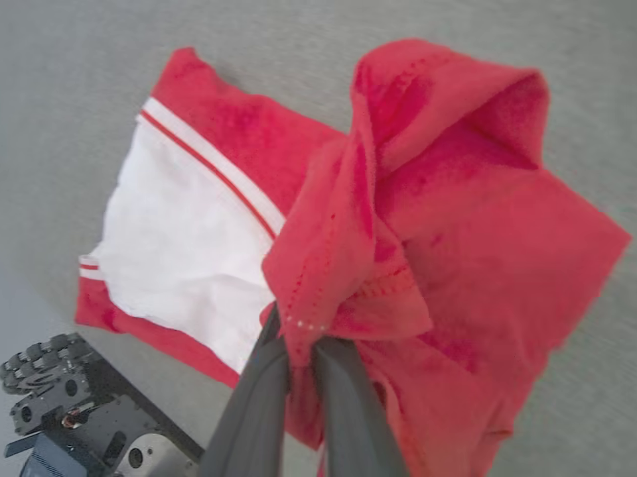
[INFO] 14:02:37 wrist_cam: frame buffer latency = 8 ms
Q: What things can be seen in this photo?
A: There is red and white fabric, a plain grey surface, the gripper's dark fingers, and some black mechanical parts with a cable chain in the corner.
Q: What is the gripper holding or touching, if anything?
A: It is pinching a piece of red cloth.
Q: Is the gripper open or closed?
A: Closed on some fabric
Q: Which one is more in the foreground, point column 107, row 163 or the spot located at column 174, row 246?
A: the spot located at column 174, row 246
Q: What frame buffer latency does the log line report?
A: 8 ms
